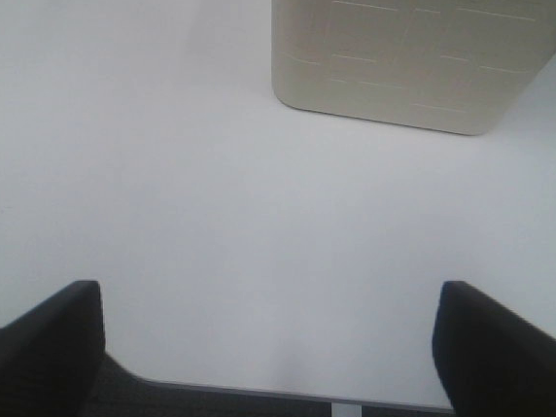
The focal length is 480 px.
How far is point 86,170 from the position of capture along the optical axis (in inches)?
16.21

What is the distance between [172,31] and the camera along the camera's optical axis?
1.650 ft

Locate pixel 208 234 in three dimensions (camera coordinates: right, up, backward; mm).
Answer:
(-56, -21, -394)

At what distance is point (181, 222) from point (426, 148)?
23.7 cm

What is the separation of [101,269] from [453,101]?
314mm

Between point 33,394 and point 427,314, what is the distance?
32.4cm

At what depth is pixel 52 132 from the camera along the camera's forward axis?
425 millimetres

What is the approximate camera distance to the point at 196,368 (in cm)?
33.5

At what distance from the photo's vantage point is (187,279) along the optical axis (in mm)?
372

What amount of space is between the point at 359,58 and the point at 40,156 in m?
0.278

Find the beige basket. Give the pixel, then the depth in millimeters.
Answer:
(415, 52), 362 millimeters

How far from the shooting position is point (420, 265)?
0.392 metres

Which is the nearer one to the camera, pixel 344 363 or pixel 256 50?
pixel 344 363

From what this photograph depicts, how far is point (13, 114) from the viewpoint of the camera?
1.414ft

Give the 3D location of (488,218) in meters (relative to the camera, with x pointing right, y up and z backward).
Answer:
(0.179, -0.008, -0.422)

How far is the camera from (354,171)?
17.32 inches

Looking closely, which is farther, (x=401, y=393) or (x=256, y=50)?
(x=256, y=50)
